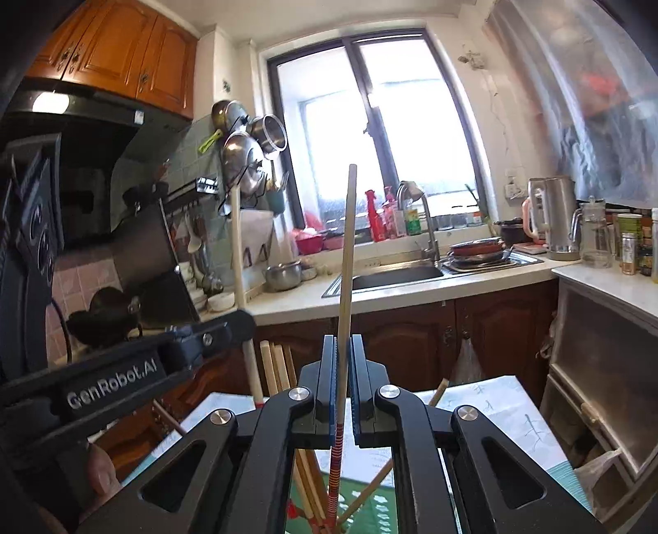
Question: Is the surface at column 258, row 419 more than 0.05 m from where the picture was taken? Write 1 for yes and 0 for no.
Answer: 1

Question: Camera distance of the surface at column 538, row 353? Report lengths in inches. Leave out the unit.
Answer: 25.1

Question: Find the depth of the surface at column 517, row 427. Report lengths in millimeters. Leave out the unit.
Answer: 264

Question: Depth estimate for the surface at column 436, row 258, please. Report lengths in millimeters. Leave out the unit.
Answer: 1072

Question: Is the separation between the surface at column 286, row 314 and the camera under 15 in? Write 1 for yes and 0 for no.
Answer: 0

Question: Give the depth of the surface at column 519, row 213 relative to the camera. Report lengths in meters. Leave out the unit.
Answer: 1.012

